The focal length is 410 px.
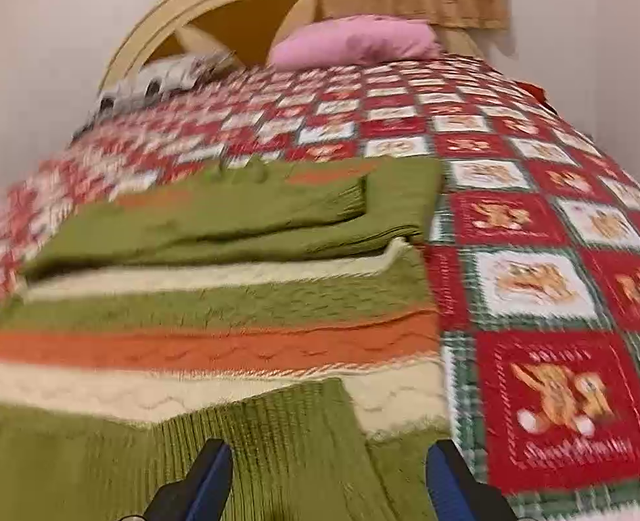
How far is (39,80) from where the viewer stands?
1782mm

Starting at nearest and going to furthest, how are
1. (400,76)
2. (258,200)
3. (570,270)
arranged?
(570,270)
(258,200)
(400,76)

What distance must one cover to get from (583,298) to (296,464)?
0.198 meters

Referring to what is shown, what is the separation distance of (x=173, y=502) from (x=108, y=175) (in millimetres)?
724

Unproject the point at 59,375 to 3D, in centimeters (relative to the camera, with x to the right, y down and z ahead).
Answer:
(-17.6, 6.8, 22.3)

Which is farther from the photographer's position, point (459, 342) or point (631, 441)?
point (459, 342)

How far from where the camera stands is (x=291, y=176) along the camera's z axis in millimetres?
437

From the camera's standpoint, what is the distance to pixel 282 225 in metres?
0.323

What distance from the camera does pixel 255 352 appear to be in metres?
0.209

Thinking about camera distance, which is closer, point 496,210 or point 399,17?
point 496,210

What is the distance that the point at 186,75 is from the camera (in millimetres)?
1416

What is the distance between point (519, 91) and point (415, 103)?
42.6 cm

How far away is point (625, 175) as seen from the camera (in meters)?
0.446

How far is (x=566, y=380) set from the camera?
16.4 cm

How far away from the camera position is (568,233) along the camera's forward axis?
0.281 metres

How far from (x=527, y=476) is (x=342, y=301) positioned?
13.7cm

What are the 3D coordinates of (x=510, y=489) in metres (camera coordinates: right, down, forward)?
(0.075, 0.085, 0.125)

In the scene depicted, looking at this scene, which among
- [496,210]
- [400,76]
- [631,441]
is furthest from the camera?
[400,76]

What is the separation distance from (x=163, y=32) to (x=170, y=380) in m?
1.980

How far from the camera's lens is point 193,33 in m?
1.632

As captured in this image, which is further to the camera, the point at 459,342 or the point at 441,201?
the point at 441,201

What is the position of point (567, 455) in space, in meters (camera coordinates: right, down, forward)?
(0.104, 0.076, 0.131)

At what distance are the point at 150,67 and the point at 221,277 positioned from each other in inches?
63.98
